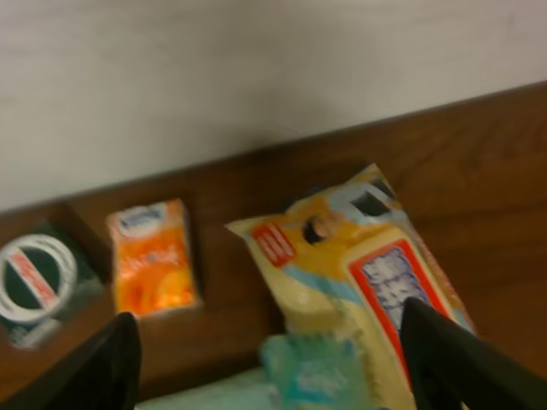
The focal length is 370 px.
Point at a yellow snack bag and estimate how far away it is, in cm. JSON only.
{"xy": [345, 261], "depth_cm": 22.0}
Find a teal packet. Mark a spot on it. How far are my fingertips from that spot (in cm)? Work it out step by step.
Where the fingertips would meet: at (259, 339), depth ~ 9.5 cm
Teal packet: at (37, 283), depth ~ 24.0 cm
Ahead = object depth - fingertip depth = 24.0 - 9.5 = 14.5 cm
Right of the fingertips ~ -14.5 cm
Down from the fingertips ~ 1.7 cm
Straight-line distance = sqrt(ahead**2 + right**2 + down**2) = sqrt(14.5**2 + (-14.5)**2 + 1.7**2) = 20.6 cm
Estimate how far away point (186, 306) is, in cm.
24.0
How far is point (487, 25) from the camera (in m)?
0.26
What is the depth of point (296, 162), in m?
0.31
